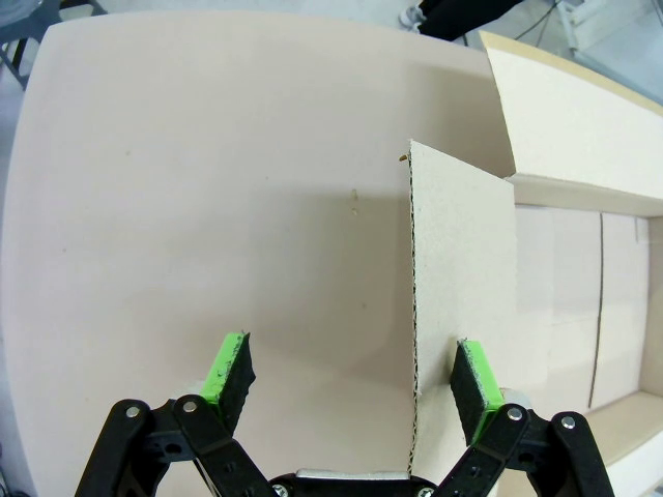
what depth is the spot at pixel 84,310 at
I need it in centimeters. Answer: 26.4
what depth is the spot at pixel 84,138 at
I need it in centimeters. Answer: 26.5
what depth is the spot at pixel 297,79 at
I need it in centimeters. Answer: 30.1
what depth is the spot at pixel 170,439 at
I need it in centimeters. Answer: 8.9
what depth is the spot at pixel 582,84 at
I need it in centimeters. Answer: 24.8
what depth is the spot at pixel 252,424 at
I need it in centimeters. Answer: 28.8
